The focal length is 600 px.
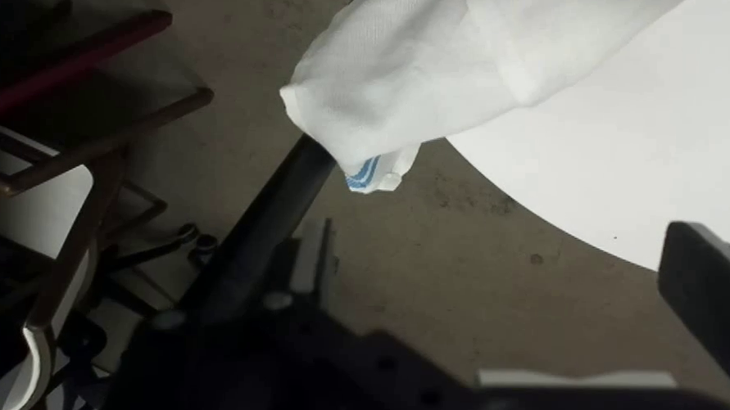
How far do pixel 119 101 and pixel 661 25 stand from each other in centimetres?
166.7

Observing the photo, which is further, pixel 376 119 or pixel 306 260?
pixel 376 119

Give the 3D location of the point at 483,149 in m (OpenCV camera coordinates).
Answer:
(0.128, -0.060, 0.644)

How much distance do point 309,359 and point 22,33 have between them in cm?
182.6

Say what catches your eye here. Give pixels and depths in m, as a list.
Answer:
- white towel [479, 33]: 0.284 m

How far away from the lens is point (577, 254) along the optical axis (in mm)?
1667

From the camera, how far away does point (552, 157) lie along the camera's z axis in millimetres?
624

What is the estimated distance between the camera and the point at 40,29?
1.636 meters

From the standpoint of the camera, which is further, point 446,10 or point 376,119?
point 376,119

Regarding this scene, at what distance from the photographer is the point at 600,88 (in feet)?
1.840

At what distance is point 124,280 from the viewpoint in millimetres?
2370

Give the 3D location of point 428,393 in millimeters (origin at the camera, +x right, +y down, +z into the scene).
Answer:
(9, 27, 87)

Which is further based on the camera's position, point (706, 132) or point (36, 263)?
point (36, 263)

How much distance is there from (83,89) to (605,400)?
6.539ft

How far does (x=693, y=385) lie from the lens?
1847mm

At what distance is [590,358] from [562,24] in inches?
72.71

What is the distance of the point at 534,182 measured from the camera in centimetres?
65.0

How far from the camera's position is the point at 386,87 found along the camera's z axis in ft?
1.049
